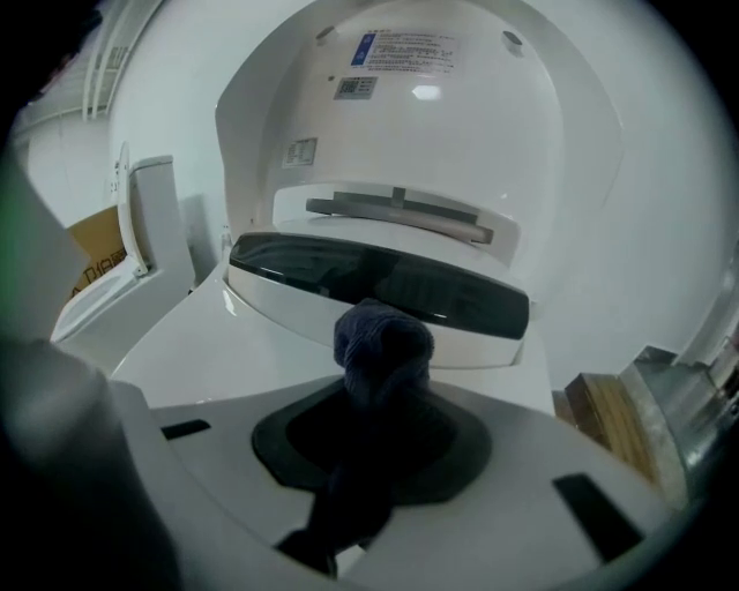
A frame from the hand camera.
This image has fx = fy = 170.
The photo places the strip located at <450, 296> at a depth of 0.120 meters.
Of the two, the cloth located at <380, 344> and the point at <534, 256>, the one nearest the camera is the cloth located at <380, 344>.
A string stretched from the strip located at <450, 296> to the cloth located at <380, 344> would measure 0.065 meters.
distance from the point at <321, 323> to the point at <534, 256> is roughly 0.235 meters
